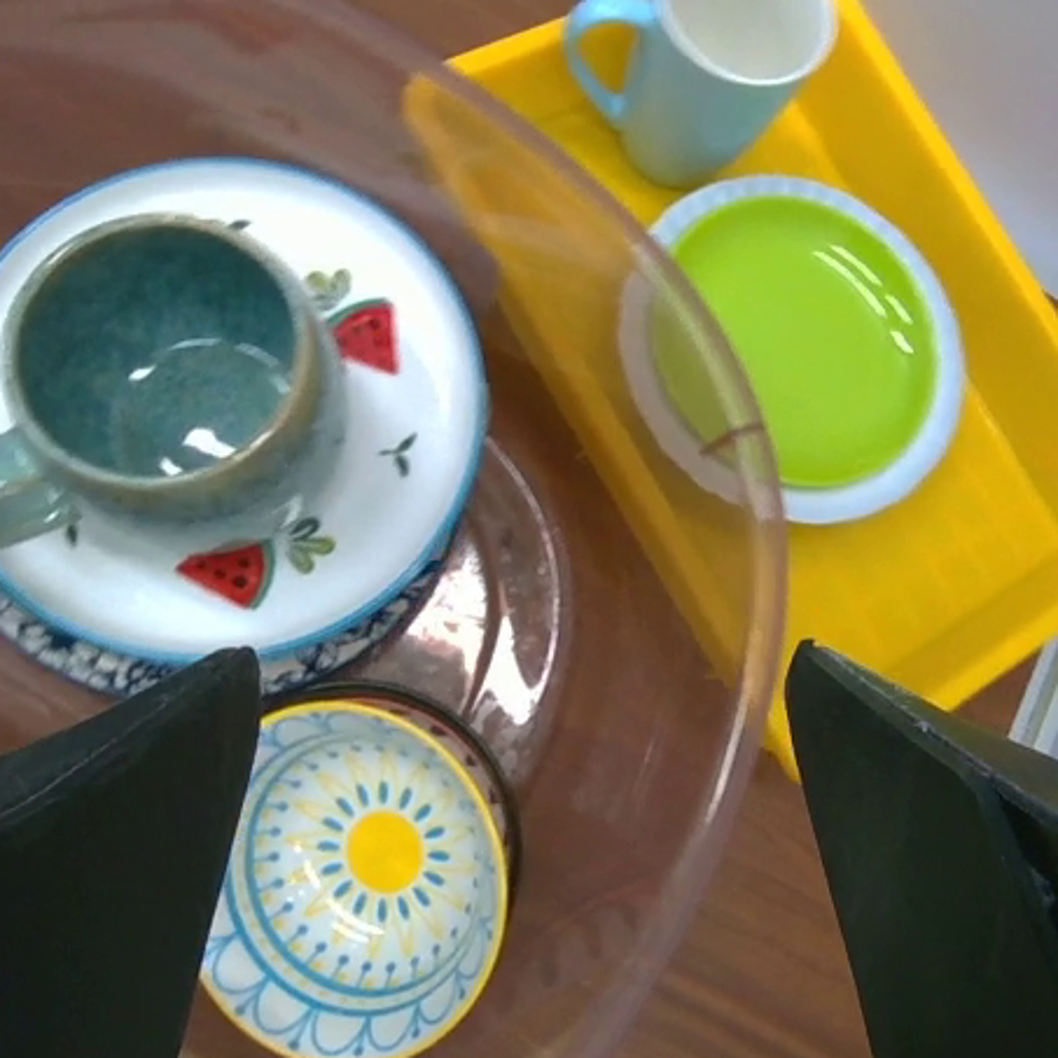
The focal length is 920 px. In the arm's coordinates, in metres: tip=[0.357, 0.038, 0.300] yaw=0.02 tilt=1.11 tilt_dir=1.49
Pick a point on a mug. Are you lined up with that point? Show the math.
Mug: pixel (727, 50)
Going straight down, the gripper lands at: (425, 723)
Error right in the image ≈ 0.126 m
Error up in the image ≈ 0.296 m
Image right, in the arm's axes = (cos(yaw), sin(yaw)) = (cos(0.02), sin(0.02)) = (1.000, 0.020)
Image up, in the arm's axes = (-sin(yaw), cos(yaw)) = (-0.020, 1.000)
Move = error right · image right + error up · image up = 0.126 · (1.000, 0.020) + 0.296 · (-0.020, 1.000) = (0.120, 0.299) m
Goal = tip + move = (0.357, 0.038) + (0.120, 0.299) = (0.477, 0.337) m
Distance to move = √(0.120² + 0.299²) = 0.322 m
Lined up (within 0.02 m)? 0.322 ≥ 0.02, so no
